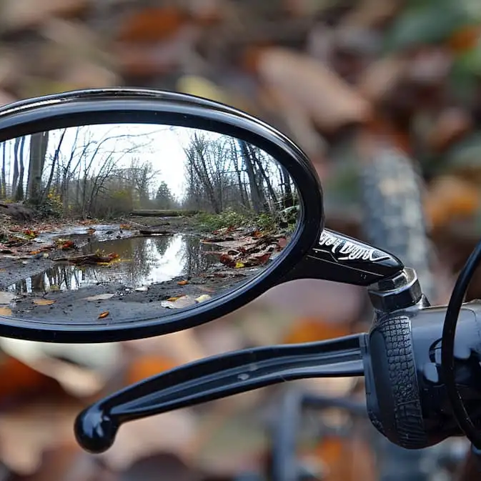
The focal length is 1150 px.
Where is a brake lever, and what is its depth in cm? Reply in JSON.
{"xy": [216, 382], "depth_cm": 35.7}
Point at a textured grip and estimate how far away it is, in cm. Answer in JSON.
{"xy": [395, 383], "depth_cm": 32.8}
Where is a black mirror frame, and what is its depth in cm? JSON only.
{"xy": [81, 116], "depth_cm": 31.5}
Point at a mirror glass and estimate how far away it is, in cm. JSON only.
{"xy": [103, 223], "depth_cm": 33.3}
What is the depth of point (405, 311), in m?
0.34
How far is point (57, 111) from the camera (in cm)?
31.5
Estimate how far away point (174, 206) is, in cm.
33.3
